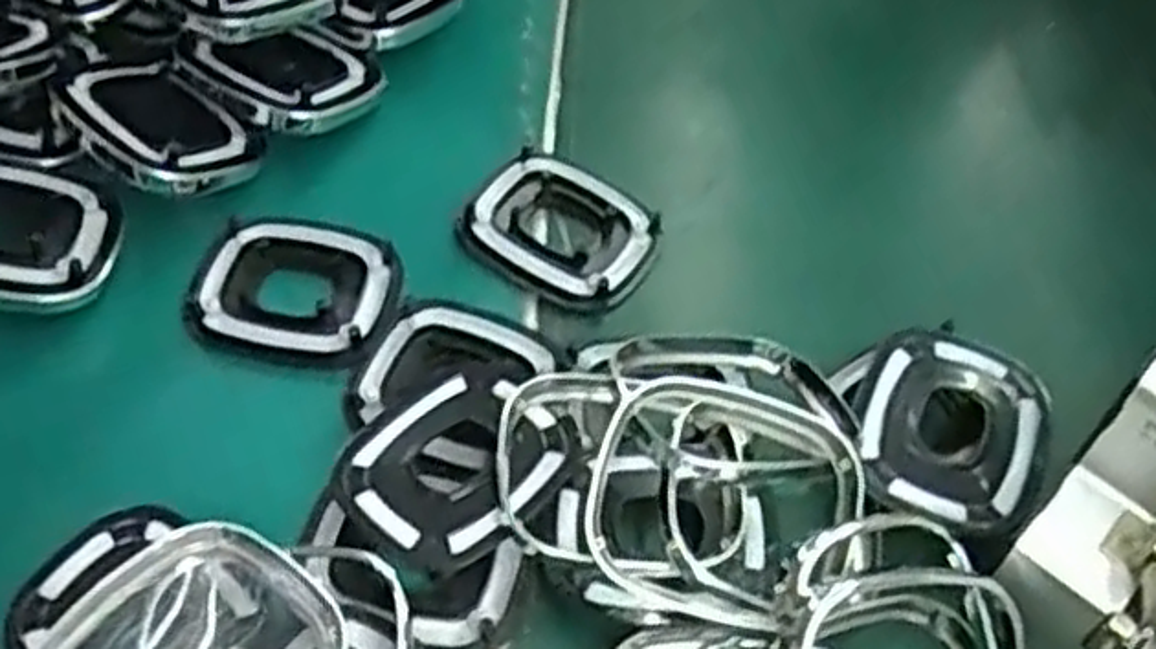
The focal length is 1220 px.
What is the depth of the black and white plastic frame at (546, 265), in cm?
70.2
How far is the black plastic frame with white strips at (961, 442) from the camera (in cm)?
61.6
